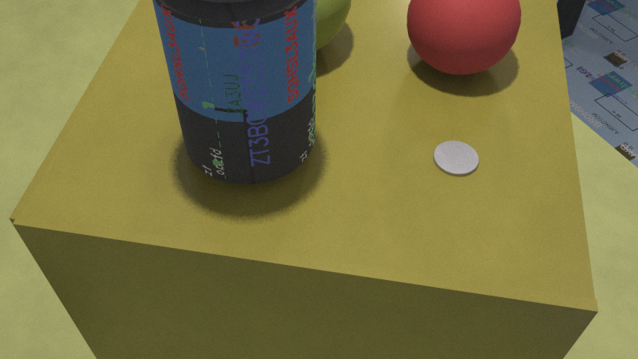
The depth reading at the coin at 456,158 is 32.6 centimetres.
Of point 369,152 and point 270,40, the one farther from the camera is point 369,152.
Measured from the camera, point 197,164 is 31.3 centimetres away.
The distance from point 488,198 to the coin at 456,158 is 2.8 centimetres.
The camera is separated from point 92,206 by 30.6 centimetres.
